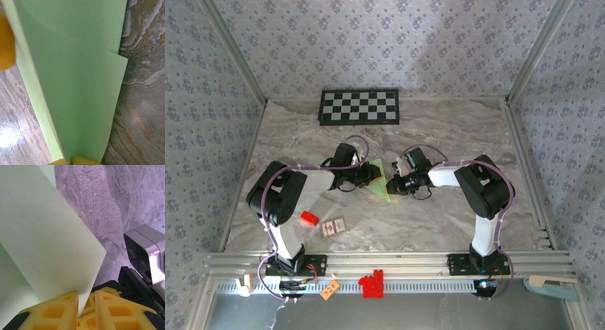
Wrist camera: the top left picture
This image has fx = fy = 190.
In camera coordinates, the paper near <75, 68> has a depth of 76 millimeters.
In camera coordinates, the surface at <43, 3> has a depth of 67 millimeters.
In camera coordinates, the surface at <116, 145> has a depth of 78 millimeters.
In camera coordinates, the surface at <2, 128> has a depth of 164 millimeters.
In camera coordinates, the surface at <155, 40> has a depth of 63 millimeters.
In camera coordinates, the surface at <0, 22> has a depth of 60 millimeters.
